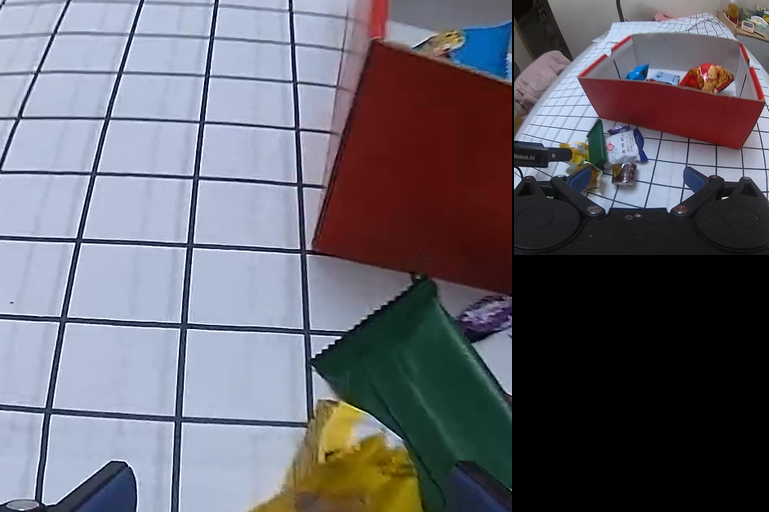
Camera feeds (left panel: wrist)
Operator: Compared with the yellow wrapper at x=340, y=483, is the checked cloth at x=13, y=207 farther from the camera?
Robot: Yes
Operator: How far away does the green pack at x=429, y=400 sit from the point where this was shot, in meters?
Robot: 0.196 m
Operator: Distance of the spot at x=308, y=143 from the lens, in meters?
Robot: 0.299 m
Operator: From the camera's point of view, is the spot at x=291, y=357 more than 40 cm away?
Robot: No
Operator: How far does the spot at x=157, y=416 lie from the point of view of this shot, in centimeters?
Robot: 21.0 cm
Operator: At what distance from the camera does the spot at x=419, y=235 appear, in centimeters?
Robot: 23.6 cm
